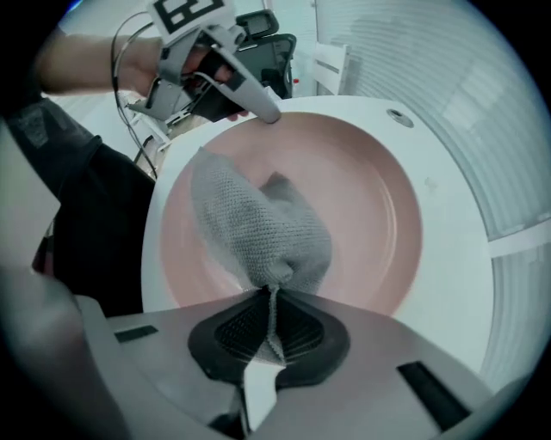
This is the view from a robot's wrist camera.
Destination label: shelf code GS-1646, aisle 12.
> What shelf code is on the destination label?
The shelf code is GS-1646.
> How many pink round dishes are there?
There is one pink round dish.
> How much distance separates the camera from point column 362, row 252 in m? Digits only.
0.110
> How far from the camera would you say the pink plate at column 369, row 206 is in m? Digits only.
0.117
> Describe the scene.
A gripper in the foreground holds a grey textured cloth over a large round pink dish on a white surface. At the upper left, a person's hand holds another gripper device with a black and white marker on it. A dark chair and pale, ribbed panels or blinds are visible in the background.
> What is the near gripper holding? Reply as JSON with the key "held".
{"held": "grey cloth"}
